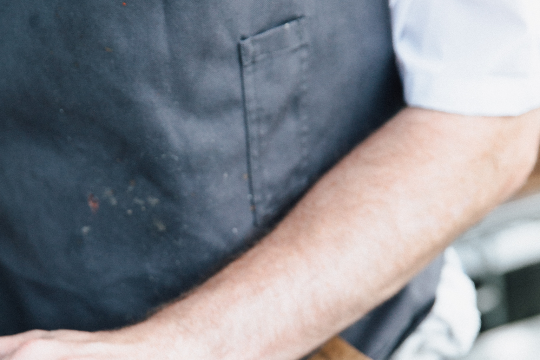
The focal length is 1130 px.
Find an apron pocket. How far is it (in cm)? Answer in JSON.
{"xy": [275, 116], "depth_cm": 89.5}
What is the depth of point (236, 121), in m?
0.89
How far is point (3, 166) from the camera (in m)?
0.91
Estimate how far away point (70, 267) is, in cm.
93.1
